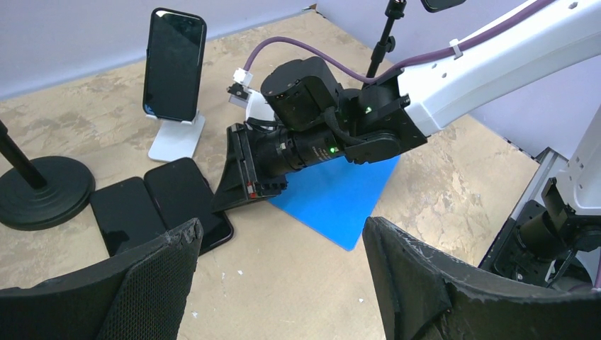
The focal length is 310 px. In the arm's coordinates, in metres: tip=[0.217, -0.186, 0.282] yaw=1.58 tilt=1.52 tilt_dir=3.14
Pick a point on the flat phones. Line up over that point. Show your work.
Flat phones: pixel (186, 199)
Spot straight below the gripper: (258, 338)
Offset right in the image ~ -0.119 m
Offset up in the image ~ 0.170 m
Image right, in the arm's axes = (cos(yaw), sin(yaw)) = (cos(1.58), sin(1.58)) = (-0.009, 1.000)
Image up, in the arm's axes = (-sin(yaw), cos(yaw)) = (-1.000, -0.009)
Move = offset right * image right + offset up * image up = -0.119 * (-0.009, 1.000) + 0.170 * (-1.000, -0.009) = (-0.169, -0.121) m
Goal = tip + move = (0.217, -0.186) + (-0.169, -0.121) = (0.048, -0.307) m
Distance to move = sqrt((-0.169)**2 + (-0.121)**2) = 0.208 m
Lined up to begin with (within 0.02 m)? 0.208 >= 0.02, so no
